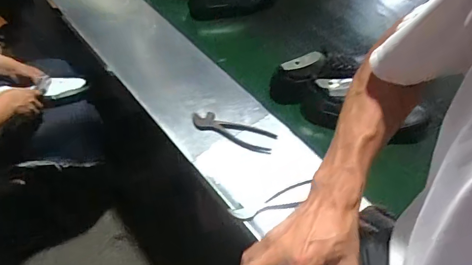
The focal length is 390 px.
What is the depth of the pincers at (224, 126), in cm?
87.8
